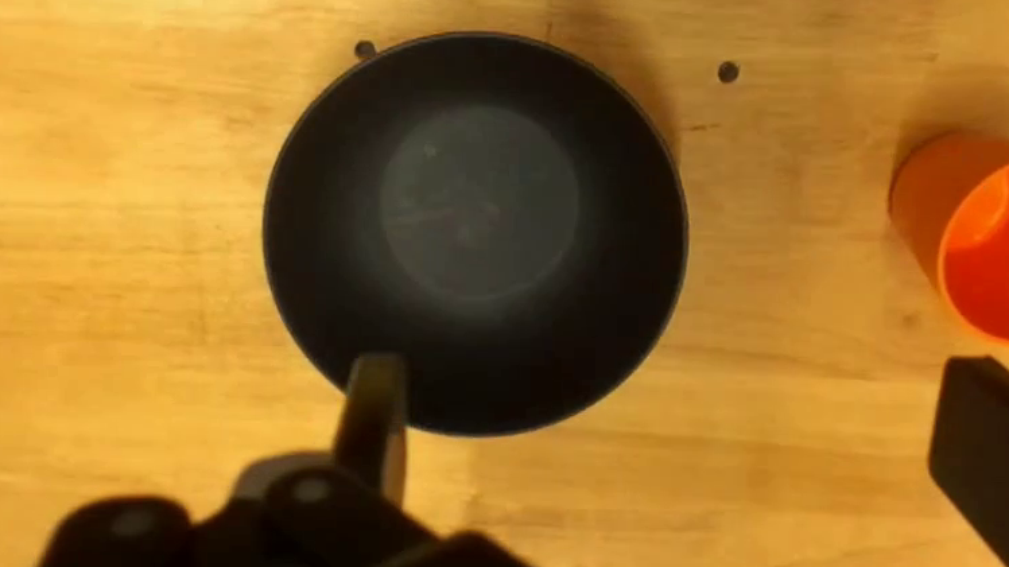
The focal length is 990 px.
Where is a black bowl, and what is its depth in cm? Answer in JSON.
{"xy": [472, 230], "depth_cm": 46.5}
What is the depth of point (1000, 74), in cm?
43.4
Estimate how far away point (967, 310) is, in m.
0.408
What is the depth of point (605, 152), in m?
0.431
